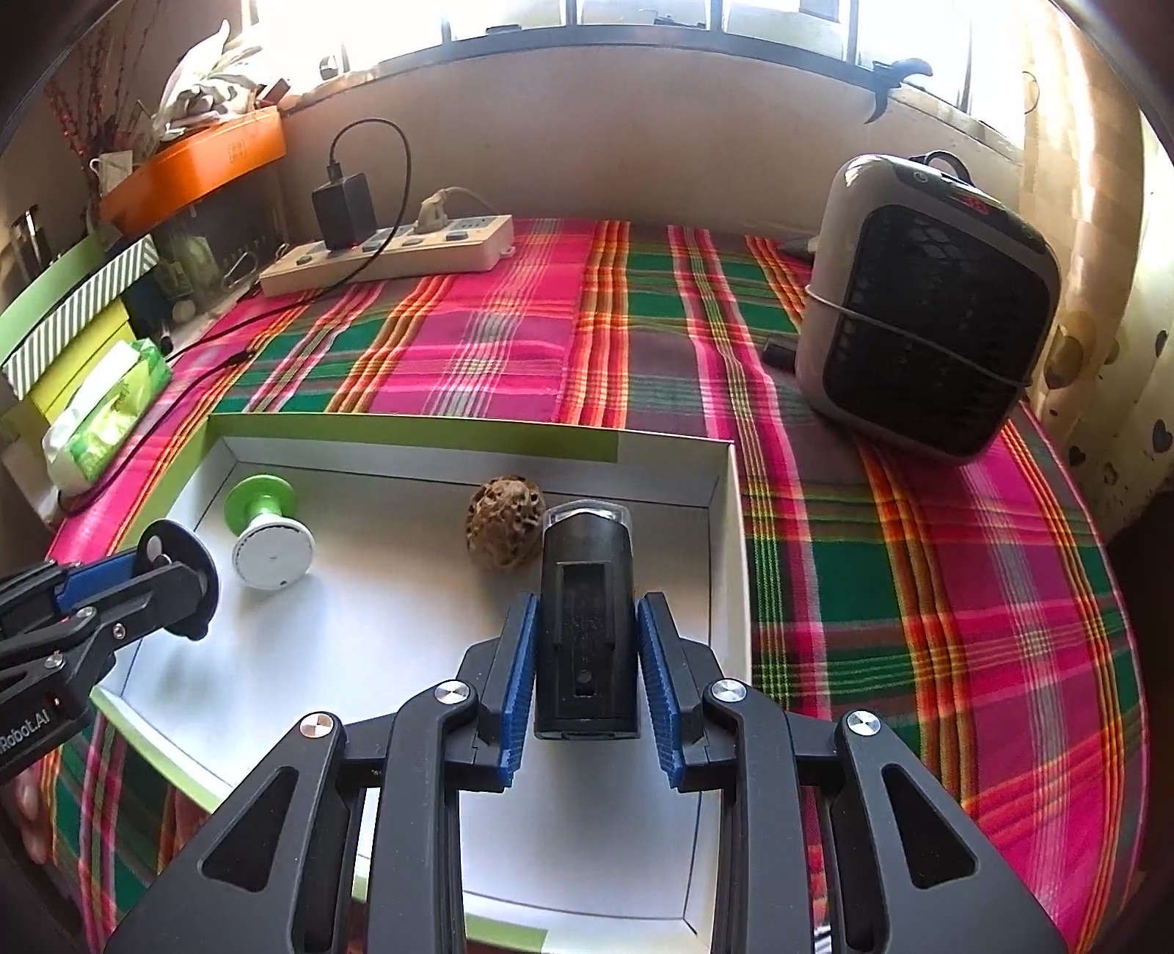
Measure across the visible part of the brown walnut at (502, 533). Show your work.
True size ≈ 3.0 cm
Edges: (496, 570), (512, 476)
Size in pixels = √((512 − 496)² + (570 − 476)²) = 95 px
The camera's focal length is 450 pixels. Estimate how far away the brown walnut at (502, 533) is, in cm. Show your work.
Distance = focal length × true size ÷ size in pixels = 450 × 3.0 ÷ 95 = 14.2 cm
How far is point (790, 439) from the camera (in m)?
0.191
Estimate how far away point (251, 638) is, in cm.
13.2
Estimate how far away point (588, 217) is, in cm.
41.1
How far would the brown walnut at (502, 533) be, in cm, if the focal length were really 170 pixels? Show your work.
Distance = focal length × true size ÷ size in pixels = 170 × 3.0 ÷ 95 = 5.4 cm
